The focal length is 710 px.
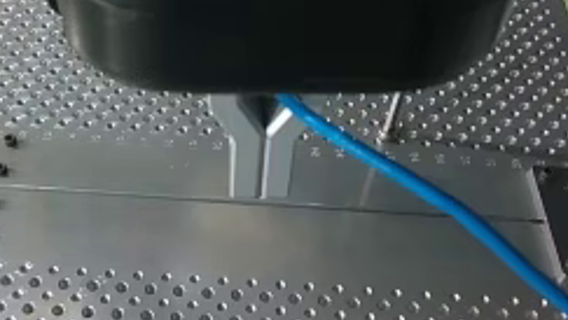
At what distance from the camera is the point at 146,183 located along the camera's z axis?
0.54 m

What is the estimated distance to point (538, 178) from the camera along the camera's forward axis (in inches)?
22.81

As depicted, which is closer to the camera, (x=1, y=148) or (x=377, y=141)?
(x=1, y=148)

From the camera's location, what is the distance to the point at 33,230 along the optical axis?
505 mm

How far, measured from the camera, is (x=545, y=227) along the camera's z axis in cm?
55.4

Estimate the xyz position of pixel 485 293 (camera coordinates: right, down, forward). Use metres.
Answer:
(0.138, 0.092, 0.514)

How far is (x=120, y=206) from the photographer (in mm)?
527

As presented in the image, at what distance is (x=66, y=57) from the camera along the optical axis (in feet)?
2.05

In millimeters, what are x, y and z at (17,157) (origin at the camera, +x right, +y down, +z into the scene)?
(-211, -2, 546)

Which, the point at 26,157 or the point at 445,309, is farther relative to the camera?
the point at 26,157

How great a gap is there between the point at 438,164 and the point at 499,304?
0.12 meters

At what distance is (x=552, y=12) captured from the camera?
2.378 feet

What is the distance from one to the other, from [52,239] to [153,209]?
77 mm

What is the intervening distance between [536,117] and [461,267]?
17.6 centimetres

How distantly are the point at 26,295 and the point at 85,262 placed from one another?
0.148 ft

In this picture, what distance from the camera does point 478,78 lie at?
65.7 centimetres

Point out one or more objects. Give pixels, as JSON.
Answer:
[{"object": "cable", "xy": [456, 218]}]

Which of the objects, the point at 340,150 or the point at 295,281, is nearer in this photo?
the point at 295,281
